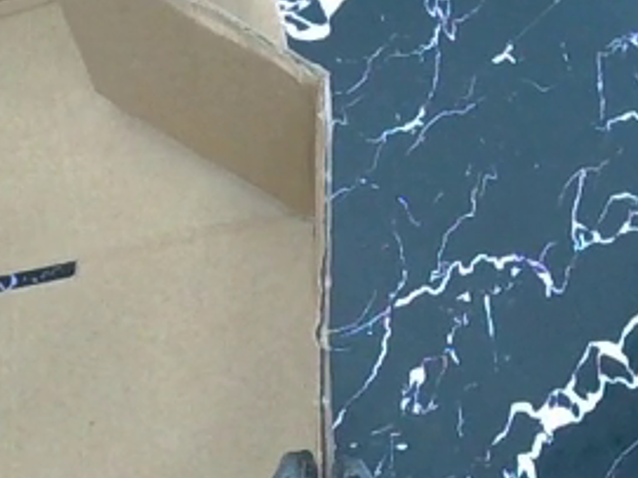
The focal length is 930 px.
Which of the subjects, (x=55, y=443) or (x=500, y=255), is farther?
(x=500, y=255)

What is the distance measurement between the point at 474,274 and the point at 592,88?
12.7 centimetres

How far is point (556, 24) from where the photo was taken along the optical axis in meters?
0.448

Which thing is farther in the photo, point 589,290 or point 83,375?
point 589,290

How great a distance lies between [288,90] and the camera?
16.4cm

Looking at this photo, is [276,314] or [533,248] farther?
[533,248]

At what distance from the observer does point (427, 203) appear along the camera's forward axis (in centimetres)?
37.6

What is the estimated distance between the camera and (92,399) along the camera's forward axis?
203mm

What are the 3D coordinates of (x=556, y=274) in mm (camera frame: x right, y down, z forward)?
(101, 15, 391)

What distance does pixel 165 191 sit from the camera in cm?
21.4

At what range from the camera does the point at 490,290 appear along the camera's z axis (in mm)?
373

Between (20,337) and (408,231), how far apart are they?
0.186 m

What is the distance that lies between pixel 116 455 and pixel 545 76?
30.2cm

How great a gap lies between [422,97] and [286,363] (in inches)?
8.90

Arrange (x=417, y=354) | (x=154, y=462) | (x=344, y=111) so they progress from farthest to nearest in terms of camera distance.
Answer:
(x=344, y=111), (x=417, y=354), (x=154, y=462)

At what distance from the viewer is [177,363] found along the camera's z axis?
0.656ft

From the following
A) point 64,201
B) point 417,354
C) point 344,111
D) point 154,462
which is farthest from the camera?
point 344,111

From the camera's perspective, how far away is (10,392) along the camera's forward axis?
0.211 metres

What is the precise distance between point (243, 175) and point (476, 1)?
258 mm

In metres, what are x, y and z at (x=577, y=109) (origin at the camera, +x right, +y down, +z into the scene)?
(0.119, -0.059, 0.433)

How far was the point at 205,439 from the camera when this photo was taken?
19.2 centimetres

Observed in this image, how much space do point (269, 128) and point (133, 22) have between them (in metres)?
0.034

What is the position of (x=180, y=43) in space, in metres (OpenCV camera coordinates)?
(-0.026, -0.036, 0.179)
